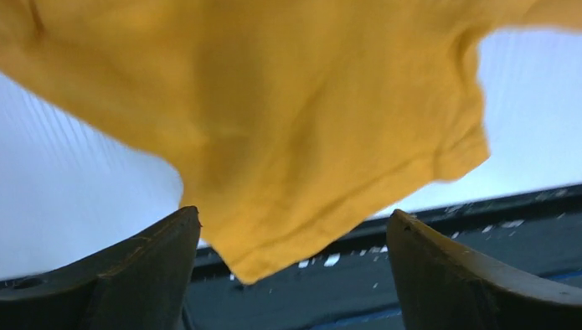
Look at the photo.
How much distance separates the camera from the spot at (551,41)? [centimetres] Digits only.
18.4
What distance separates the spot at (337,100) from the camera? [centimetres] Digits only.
17.7
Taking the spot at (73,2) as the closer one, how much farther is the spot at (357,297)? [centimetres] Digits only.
11.2
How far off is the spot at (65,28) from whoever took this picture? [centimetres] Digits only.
14.0
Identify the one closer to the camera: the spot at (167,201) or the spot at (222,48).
spot at (222,48)
